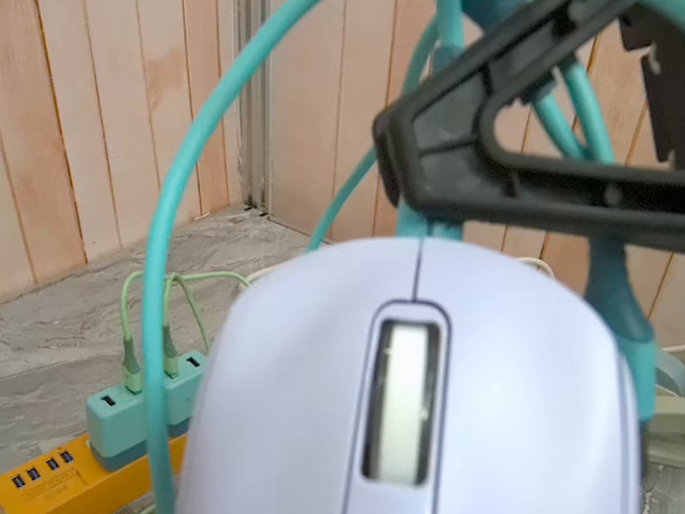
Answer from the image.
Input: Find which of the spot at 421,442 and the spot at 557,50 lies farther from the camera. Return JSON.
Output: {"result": "spot at 557,50"}
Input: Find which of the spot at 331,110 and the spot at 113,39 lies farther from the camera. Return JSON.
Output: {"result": "spot at 331,110"}
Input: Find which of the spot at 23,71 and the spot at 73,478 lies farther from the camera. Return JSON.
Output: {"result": "spot at 23,71"}
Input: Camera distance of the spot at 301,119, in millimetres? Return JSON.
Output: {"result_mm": 827}
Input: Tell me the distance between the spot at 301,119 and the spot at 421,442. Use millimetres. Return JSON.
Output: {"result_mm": 792}
